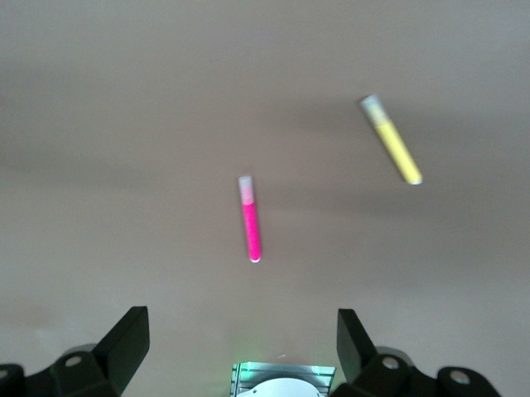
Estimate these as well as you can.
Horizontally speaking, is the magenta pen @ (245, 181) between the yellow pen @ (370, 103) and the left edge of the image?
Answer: yes
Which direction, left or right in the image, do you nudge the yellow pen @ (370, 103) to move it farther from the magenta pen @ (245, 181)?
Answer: right
